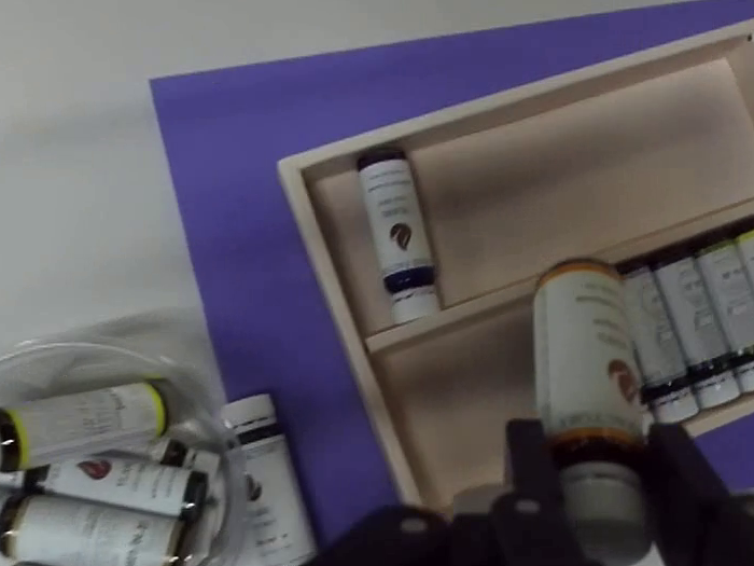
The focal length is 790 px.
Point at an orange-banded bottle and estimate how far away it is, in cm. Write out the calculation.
Pixel: (585, 349)
Edges: (540, 417), (641, 410)
Apparent size = √((641 − 540)² + (417 − 410)²) = 101 px
True size ≈ 2.2 cm
Distance from the camera = focal length × true size / apparent size = 790 × 2.2 / 101 = 17.2 cm
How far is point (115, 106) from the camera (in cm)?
35.7
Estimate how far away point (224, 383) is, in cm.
35.5
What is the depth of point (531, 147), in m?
0.40
